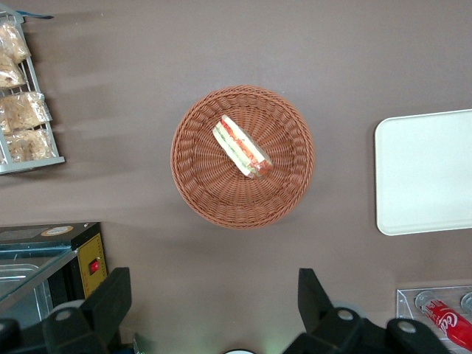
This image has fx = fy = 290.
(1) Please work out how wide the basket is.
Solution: Probably around 29.2 cm.
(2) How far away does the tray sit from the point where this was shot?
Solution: Maybe 63.2 cm.
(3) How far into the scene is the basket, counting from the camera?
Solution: The basket sits about 63.5 cm away.
